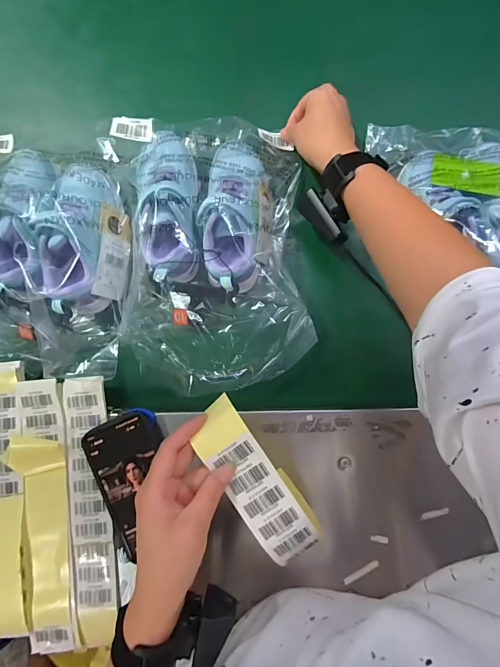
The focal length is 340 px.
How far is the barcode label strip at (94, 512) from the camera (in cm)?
41.5
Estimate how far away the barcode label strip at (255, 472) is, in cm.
32.4
